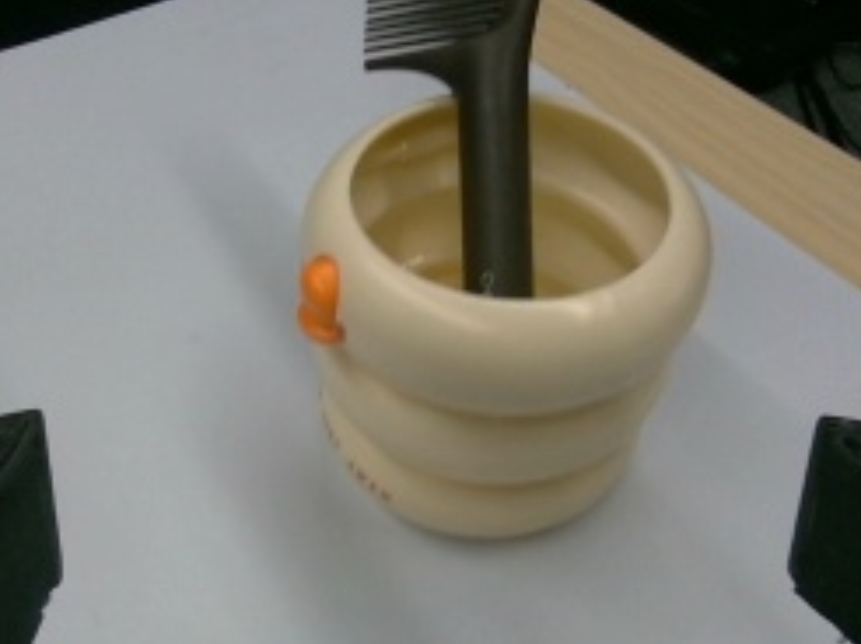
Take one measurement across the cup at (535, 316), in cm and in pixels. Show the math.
Actual span ~ 9.2 cm
Edge pixels: (299, 316), (694, 316)
Span in the image = 694 - 299 = 395 px
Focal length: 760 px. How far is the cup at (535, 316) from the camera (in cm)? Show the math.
Distance = focal length * actual span / span in the image = 760 * 9.2 / 395 = 17.7 cm
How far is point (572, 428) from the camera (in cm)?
18.9
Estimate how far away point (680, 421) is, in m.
0.26
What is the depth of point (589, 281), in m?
0.23
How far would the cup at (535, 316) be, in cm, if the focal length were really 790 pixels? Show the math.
Distance = focal length * actual span / span in the image = 790 * 9.2 / 395 = 18.4 cm
